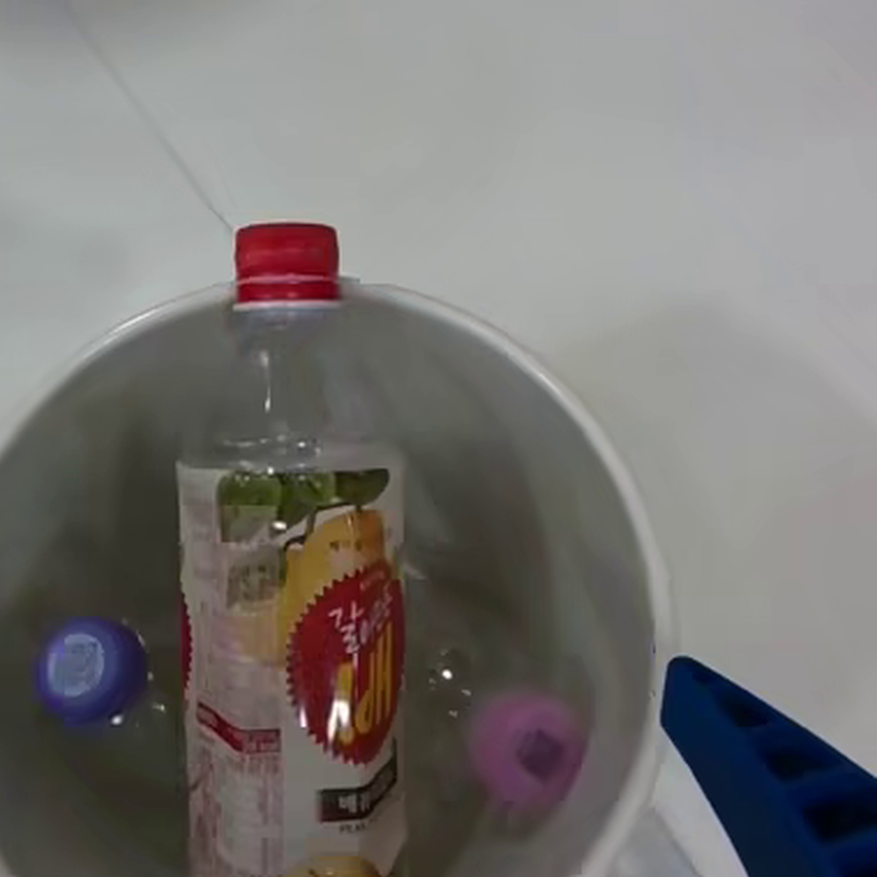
True or false: the red cap at [266, 259] is not larger than the bottle at [289, 511] in real life?

true

After turning this image 90 degrees to the left, is the red cap at [266, 259] in the top or bottom half?

bottom

Should I tell someone to clear more table space for the red cap at [266, 259] than for the bottle at [289, 511]?

no

If the camera panned left, would the red cap at [266, 259]'s distance from the centre of the view grow?

no

Pushing the bottle at [289, 511] leftward: does that bring it nearer the image centre?

no

